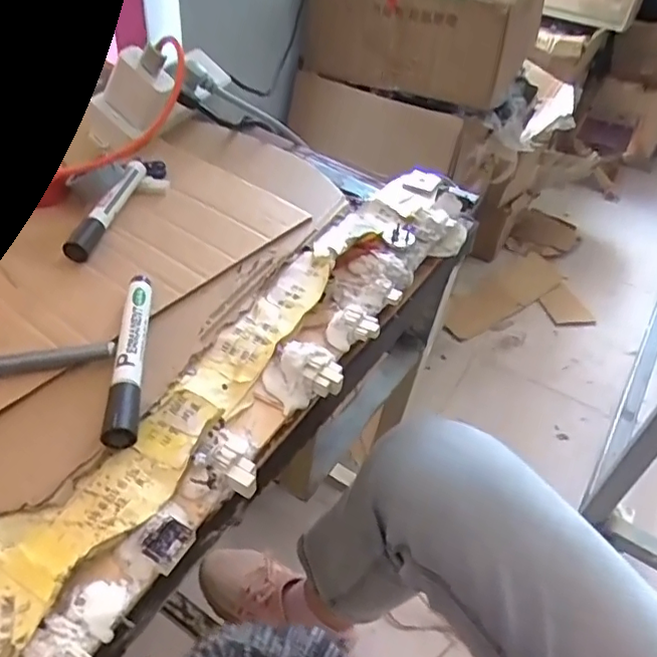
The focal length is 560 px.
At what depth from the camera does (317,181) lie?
1.846 feet

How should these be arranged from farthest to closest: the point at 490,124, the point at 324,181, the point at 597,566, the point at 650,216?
1. the point at 650,216
2. the point at 490,124
3. the point at 324,181
4. the point at 597,566

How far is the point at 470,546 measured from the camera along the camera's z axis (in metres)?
0.402

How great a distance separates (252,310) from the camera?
1.305 feet

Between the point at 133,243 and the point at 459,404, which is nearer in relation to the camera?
the point at 133,243

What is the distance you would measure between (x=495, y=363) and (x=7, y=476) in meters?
1.410

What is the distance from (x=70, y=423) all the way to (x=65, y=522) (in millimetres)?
58

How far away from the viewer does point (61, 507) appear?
28.5 centimetres

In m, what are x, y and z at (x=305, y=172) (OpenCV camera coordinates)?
(-0.023, -0.158, 0.572)

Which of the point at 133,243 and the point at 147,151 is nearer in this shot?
the point at 133,243

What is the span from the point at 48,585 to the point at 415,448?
10.24 inches

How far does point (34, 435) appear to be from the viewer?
0.314 m

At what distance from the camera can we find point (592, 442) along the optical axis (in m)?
1.350

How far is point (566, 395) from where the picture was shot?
1.468m

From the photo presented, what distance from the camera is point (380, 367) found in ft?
2.052

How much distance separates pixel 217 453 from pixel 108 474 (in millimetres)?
59

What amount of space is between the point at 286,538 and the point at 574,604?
0.619 m

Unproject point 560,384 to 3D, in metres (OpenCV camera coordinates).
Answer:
(0.625, 0.150, 1.523)

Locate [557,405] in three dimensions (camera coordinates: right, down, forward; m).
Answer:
(0.580, 0.195, 1.434)

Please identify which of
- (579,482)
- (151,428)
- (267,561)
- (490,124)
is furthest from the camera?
(579,482)

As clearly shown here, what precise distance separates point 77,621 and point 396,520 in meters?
0.241

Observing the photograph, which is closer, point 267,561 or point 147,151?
point 147,151

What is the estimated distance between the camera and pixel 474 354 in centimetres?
156.1
